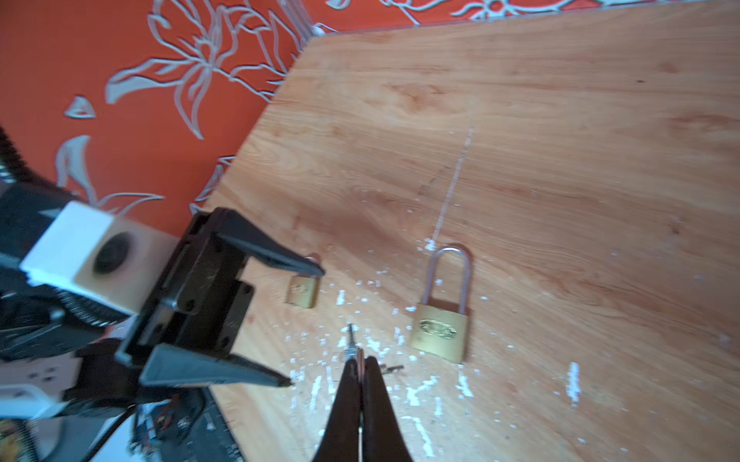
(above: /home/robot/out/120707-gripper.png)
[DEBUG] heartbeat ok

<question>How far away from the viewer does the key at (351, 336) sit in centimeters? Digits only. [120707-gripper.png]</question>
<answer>33.5</answer>
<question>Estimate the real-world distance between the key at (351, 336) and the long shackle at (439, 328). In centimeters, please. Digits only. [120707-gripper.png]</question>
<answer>11.8</answer>
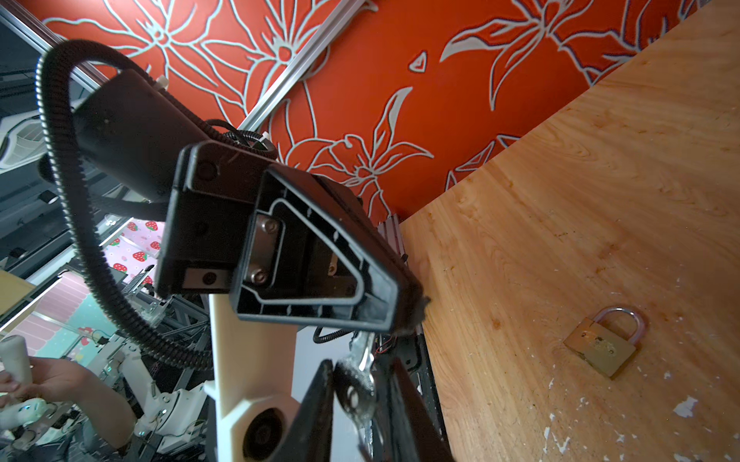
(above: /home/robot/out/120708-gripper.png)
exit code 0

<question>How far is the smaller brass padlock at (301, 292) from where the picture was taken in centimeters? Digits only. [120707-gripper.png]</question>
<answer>37.8</answer>
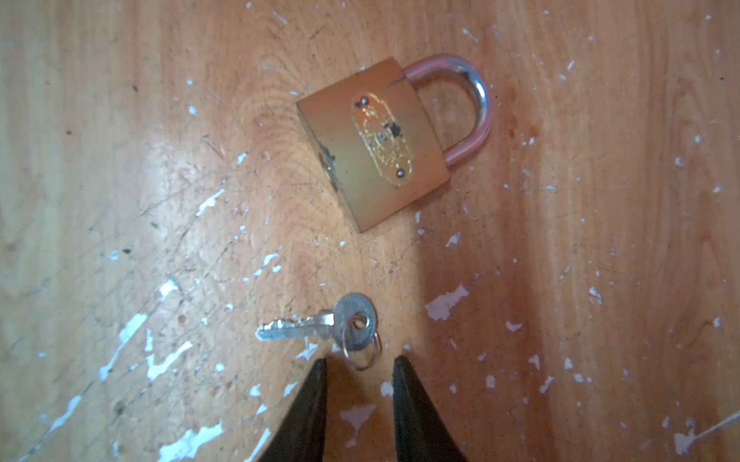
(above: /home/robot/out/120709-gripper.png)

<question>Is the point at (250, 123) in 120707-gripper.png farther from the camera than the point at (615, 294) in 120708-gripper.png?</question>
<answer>yes</answer>
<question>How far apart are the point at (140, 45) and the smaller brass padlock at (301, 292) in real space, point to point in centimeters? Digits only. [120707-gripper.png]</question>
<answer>57.2</answer>
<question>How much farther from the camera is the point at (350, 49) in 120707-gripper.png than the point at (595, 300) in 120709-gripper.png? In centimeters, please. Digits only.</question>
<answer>47.5</answer>
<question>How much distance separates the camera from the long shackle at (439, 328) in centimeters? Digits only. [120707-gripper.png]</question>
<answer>27.5</answer>
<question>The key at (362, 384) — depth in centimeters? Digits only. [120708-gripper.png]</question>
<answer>8.4</answer>
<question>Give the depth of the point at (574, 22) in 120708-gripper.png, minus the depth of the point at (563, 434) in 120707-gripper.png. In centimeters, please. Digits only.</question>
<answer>30.5</answer>
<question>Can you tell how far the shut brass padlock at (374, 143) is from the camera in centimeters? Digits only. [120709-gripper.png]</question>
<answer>8.9</answer>
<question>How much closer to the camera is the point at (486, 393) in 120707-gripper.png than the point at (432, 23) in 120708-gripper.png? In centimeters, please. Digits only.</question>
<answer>26.9</answer>
